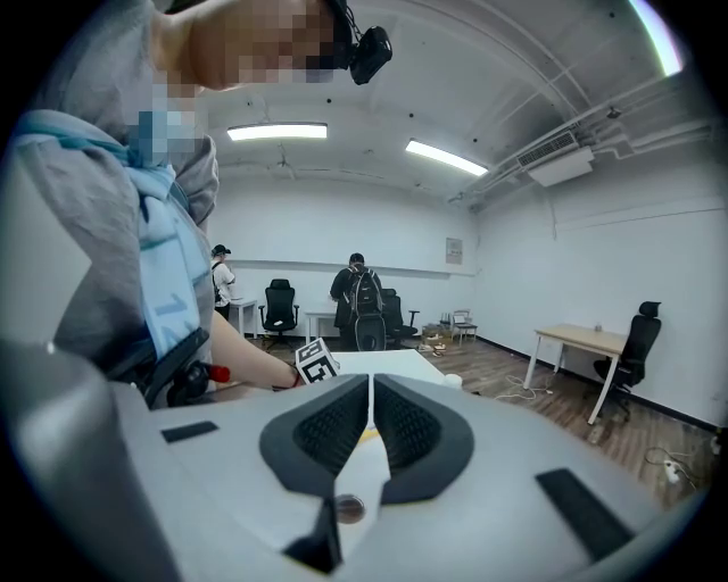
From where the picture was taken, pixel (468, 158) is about one hundred ninety-nine centimetres away.
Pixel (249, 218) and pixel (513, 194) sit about five hundred thirty-four centimetres from each other.
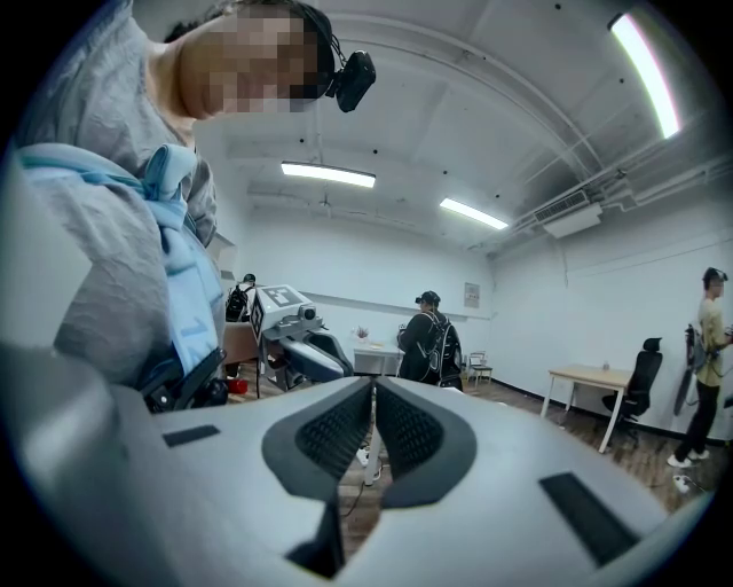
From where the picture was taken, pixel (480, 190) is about two hundred thirty-three centimetres away.
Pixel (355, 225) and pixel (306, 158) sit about one hundred fifty-seven centimetres from each other.
